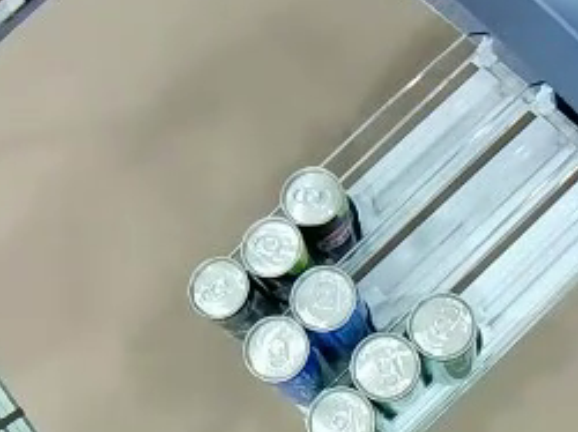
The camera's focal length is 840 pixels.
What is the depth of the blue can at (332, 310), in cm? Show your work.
Physical size ~ 4.6 cm
Edge pixels: (307, 329), (356, 294)
Apparent size = sqrt((356 - 307)**2 + (329 - 294)**2) = 60 px
Depth = focal length * physical size / apparent size = 840 * 4.6 / 60 = 64.4 cm
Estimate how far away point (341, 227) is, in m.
0.693
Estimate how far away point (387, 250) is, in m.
0.780
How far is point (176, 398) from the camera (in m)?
0.791
